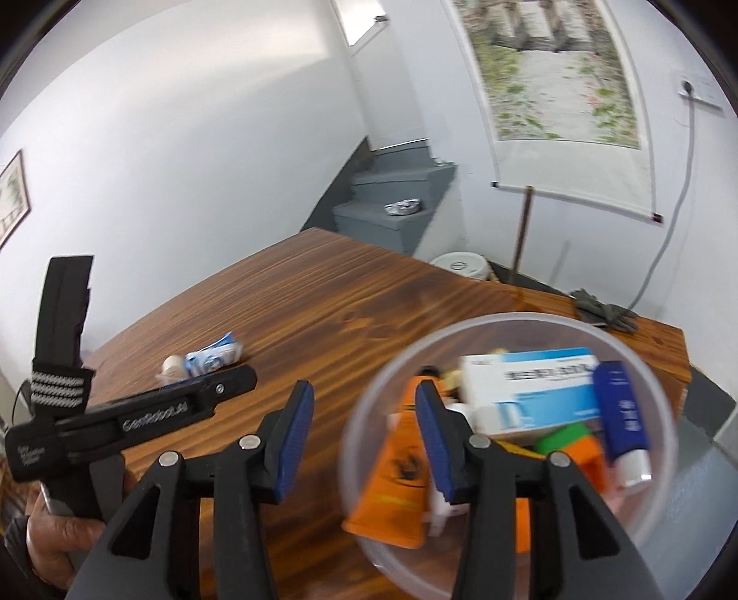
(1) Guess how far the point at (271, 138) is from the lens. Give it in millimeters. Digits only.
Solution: 1595
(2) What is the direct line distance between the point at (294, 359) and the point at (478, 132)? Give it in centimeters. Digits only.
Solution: 127.3
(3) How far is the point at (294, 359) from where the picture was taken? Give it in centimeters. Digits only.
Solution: 31.8
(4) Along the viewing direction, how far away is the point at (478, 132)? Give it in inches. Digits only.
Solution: 40.0
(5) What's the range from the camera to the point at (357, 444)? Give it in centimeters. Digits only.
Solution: 16.5
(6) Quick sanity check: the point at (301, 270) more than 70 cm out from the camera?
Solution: Nope
